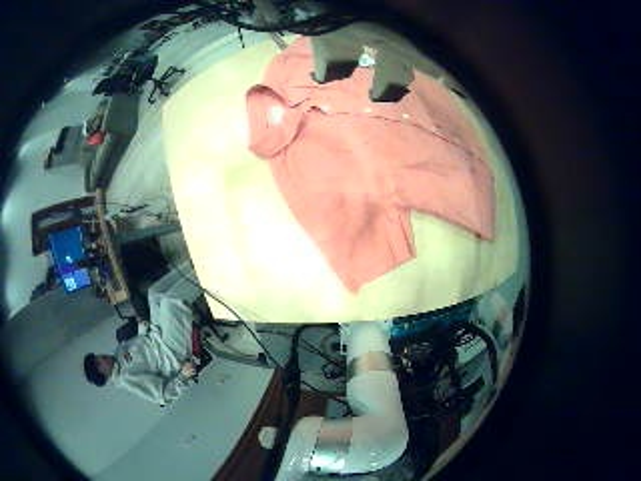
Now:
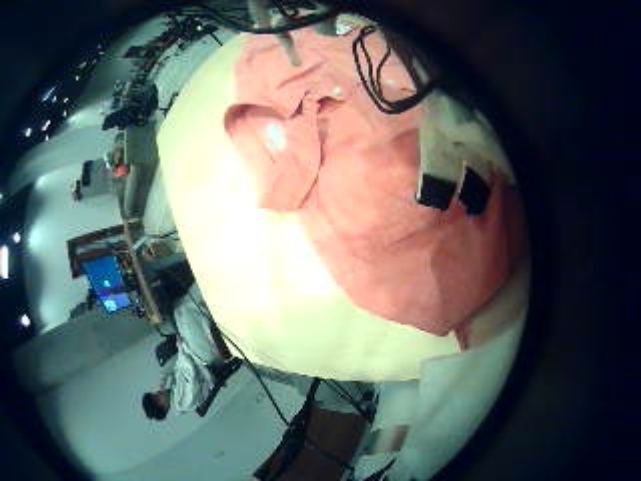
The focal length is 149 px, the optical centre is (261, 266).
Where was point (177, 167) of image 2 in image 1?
[187, 138]
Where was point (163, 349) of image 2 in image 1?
[123, 332]
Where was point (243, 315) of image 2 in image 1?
[234, 272]
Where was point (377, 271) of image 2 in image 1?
[342, 234]
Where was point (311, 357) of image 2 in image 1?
[291, 303]
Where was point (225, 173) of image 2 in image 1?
[241, 153]
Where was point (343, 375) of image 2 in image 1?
[316, 318]
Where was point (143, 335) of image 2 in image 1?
[103, 317]
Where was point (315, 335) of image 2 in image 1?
[297, 282]
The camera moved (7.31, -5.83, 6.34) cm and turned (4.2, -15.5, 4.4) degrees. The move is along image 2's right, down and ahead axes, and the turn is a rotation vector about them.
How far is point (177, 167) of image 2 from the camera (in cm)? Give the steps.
Same point in image 1: (187, 138)
Lens distortion: too large to triangulate
Estimated depth ≈ 29.2 cm
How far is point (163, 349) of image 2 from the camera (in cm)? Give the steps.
Same point in image 1: (123, 332)
Lens distortion: too large to triangulate
Estimated depth ≈ 147.8 cm
